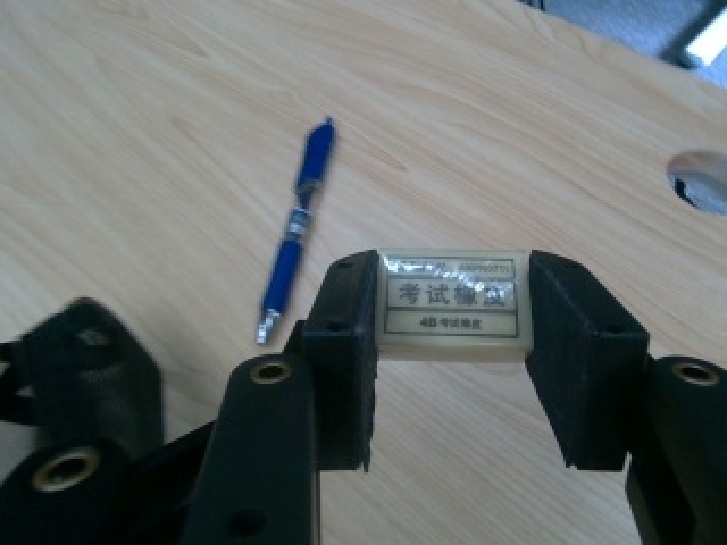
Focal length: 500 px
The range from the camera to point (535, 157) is twenty-eight centimetres.
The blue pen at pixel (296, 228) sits twenty-five centimetres from the camera.
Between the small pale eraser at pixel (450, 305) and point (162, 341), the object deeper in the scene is point (162, 341).
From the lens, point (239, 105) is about thirty-two centimetres away.
